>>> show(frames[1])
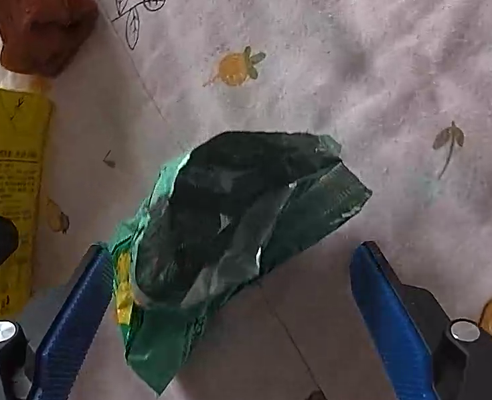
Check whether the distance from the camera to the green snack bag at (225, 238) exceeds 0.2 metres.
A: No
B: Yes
A
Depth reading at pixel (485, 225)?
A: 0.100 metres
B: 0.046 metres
A
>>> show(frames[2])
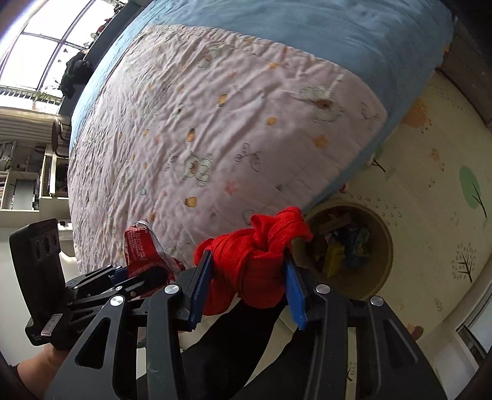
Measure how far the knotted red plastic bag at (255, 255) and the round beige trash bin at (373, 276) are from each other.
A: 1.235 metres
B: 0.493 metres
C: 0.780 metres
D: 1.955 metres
B
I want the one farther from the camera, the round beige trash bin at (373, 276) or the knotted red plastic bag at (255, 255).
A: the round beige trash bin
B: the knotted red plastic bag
A
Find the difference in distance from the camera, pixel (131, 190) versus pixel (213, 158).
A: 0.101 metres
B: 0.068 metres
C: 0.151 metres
A
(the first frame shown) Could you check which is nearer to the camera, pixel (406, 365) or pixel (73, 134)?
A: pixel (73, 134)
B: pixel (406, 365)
B
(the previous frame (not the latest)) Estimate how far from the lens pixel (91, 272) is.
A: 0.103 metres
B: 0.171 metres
A
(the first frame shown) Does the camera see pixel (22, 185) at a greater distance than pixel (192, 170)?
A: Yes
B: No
A
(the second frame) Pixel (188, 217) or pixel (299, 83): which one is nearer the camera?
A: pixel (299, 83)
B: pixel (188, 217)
A
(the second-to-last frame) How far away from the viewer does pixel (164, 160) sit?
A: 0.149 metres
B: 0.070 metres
A
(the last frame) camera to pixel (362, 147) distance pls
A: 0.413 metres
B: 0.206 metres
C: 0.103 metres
B
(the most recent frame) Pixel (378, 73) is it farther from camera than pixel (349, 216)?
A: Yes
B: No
B
